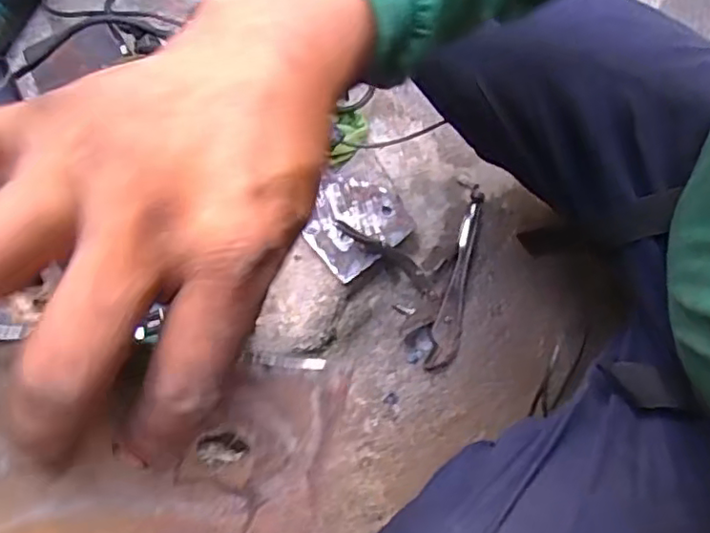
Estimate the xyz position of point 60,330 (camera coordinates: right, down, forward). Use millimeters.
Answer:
(-70, 15, 146)

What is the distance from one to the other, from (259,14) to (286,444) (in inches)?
5.83

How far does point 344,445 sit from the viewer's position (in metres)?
0.73

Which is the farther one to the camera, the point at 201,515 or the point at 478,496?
the point at 478,496

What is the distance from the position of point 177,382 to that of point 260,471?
0.07 meters

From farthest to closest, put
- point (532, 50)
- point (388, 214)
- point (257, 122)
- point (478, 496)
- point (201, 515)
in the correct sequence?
point (388, 214)
point (532, 50)
point (478, 496)
point (201, 515)
point (257, 122)

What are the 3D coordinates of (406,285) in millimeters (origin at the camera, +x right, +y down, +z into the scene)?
(63, 23, 757)

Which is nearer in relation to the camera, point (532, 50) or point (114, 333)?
point (114, 333)

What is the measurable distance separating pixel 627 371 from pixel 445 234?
0.37 meters

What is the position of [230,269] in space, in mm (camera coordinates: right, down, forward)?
(-32, 1, 158)

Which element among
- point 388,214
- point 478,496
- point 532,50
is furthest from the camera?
point 388,214

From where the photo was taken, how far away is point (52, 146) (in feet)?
0.52

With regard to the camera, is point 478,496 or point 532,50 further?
point 532,50

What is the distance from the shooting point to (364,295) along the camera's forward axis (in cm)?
75.4

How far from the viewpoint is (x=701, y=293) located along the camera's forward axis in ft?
1.17

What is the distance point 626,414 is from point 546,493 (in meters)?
0.10

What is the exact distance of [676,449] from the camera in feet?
1.32

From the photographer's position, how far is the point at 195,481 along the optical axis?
21.3cm

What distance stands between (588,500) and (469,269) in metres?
0.40

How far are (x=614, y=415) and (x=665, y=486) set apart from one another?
5.6cm

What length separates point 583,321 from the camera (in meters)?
0.76

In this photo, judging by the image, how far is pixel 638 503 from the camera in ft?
1.26

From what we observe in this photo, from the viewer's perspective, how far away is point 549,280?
77.0 cm
